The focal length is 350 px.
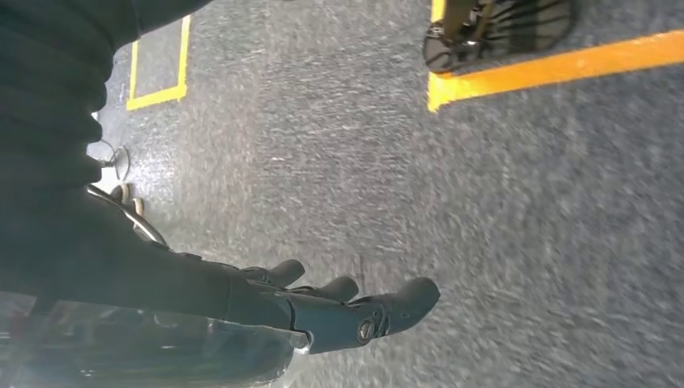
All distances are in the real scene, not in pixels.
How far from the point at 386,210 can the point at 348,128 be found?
0.201m

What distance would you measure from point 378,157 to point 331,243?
0.213m

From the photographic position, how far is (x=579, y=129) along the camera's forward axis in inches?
19.23

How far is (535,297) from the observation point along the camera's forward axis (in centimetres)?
50.7

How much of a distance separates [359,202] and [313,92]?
0.961 ft

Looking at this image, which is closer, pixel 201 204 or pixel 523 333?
pixel 523 333

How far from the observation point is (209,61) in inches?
42.95

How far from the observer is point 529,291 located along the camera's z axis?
0.513m

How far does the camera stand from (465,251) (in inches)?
22.68

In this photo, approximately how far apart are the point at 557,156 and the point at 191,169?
0.989m

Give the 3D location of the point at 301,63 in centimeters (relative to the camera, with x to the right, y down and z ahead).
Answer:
(-9.7, -31.6, 84.9)

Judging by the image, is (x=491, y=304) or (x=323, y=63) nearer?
(x=491, y=304)

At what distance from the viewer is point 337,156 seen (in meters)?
0.765

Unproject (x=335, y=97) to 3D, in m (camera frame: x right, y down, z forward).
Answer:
(-0.015, -0.214, 0.779)

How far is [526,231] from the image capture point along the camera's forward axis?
52.2 centimetres

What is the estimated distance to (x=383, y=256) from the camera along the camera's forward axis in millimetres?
673

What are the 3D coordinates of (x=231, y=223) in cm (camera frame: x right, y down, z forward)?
(-30.6, 8.2, 96.1)

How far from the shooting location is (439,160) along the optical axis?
615 mm

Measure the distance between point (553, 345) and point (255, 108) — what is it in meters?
0.833

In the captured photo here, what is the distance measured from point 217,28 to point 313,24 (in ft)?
1.366
